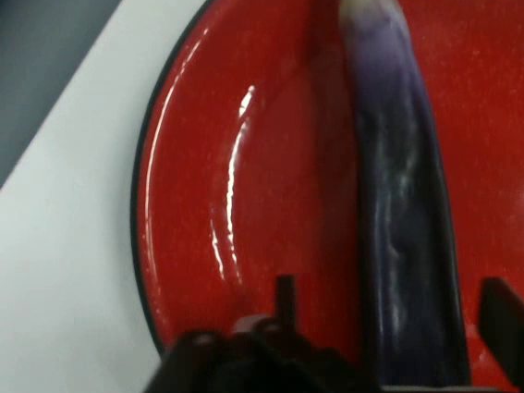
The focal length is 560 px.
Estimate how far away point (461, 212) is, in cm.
23.1
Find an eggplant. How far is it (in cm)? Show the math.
Location: (406, 254)
Opposite edges: (359, 186), (443, 176)
Size in pixels = √((443 − 359)² + (186 − 176)²) = 85 px
Actual size ≈ 3.2 cm
Distance from the camera = focal length × actual size ÷ size in pixels = 560 × 3.2 ÷ 85 = 21.1 cm
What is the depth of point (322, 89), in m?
0.240
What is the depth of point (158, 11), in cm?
25.3
